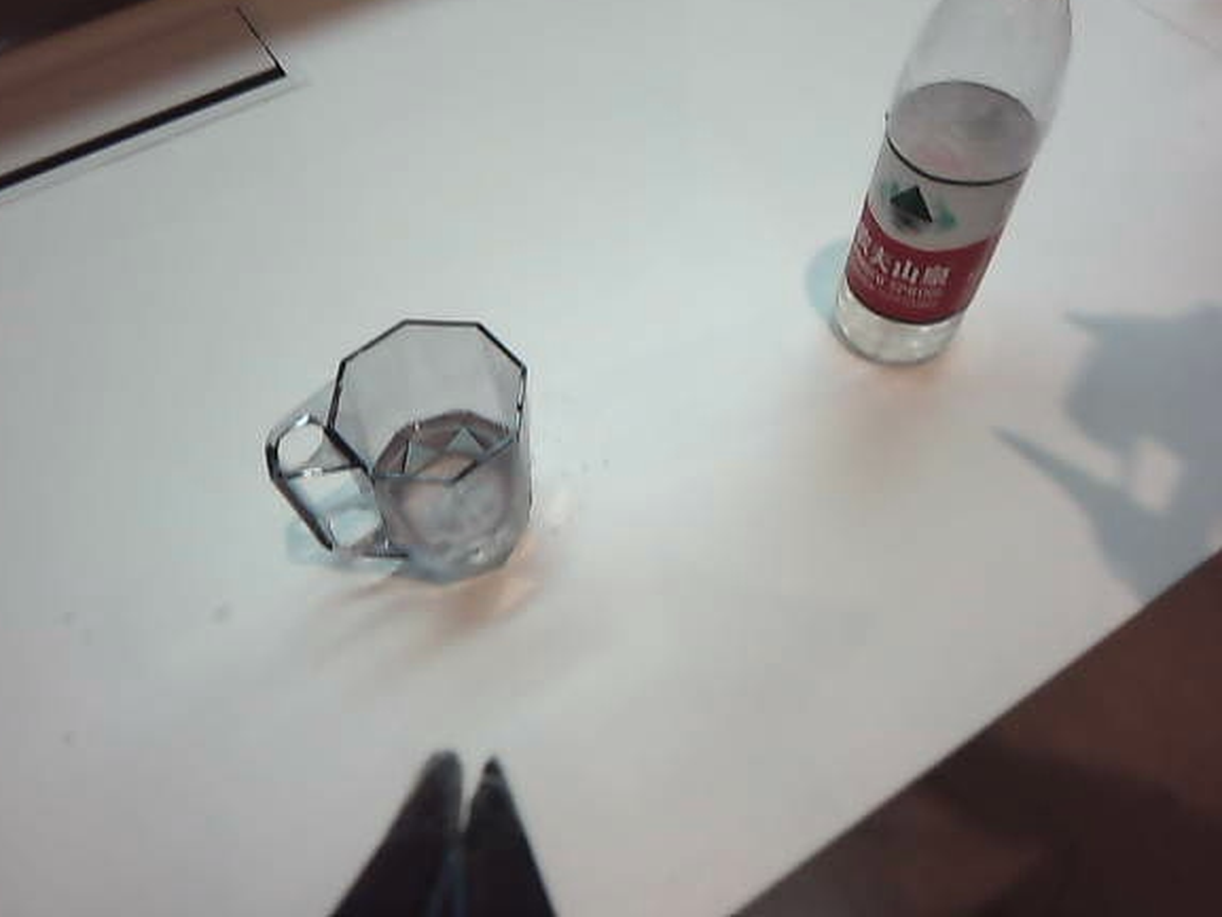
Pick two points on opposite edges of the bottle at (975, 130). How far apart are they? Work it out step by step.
Physical size ~ 6.2 cm
Edge pixels: (895, 97), (1036, 155)
Size in the image = sqrt((1036 - 895)**2 + (155 - 97)**2) = 152 px
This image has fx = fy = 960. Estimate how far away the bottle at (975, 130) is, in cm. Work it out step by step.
Distance from the camera = focal length * physical size / size in the image = 960 * 6.2 / 152 = 39.2 cm
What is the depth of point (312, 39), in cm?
68.4
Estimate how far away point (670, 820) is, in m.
0.389
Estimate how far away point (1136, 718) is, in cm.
40.6
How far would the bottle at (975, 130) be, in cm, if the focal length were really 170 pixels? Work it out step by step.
Distance from the camera = focal length * physical size / size in the image = 170 * 6.2 / 152 = 6.9 cm
